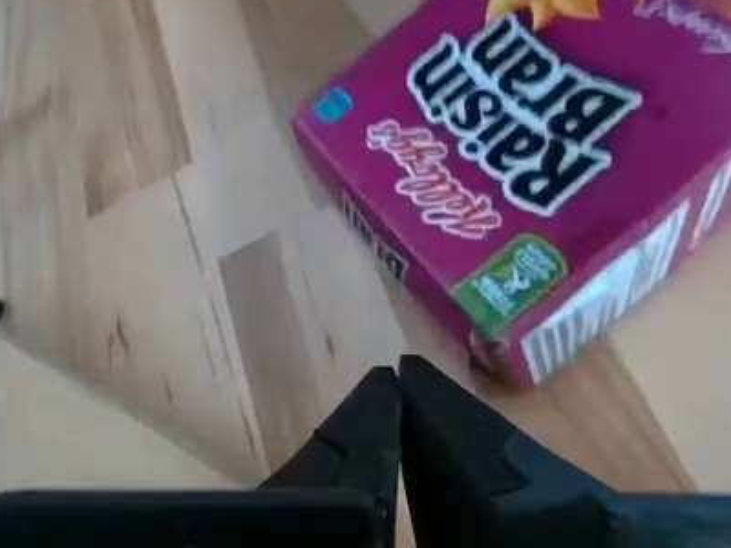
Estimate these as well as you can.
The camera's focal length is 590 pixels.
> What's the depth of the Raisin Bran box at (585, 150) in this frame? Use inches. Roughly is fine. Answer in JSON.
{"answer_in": 5}
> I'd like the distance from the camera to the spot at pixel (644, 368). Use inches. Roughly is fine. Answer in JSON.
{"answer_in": 5}
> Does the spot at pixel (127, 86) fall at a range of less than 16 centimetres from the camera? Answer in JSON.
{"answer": false}
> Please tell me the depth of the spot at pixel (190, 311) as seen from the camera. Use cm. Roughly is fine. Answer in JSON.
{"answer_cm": 17}
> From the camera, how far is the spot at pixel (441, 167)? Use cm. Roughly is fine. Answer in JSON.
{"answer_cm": 13}
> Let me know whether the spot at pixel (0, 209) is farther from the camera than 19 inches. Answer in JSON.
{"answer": false}
